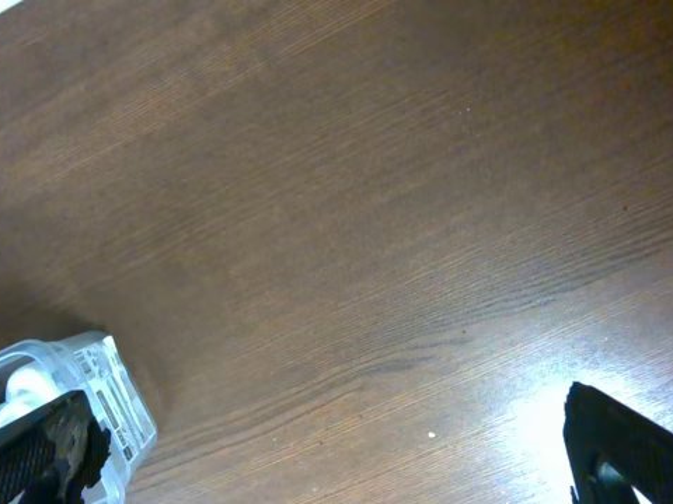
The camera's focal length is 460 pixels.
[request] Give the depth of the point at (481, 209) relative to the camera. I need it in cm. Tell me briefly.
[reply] The point at (481, 209) appears at a camera distance of 37.5 centimetres.
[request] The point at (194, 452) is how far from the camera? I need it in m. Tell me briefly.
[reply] Relative to the camera, the point at (194, 452) sits at a depth of 0.385 metres.
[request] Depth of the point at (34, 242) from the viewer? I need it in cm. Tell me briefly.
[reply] In this image, the depth of the point at (34, 242) is roughly 37.7 centimetres.
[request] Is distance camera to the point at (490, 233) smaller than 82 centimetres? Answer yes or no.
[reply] yes
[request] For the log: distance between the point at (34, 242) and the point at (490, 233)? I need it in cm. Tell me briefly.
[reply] Between the point at (34, 242) and the point at (490, 233), the distance is 38.6 centimetres.
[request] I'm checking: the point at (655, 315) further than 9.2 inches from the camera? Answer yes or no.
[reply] yes
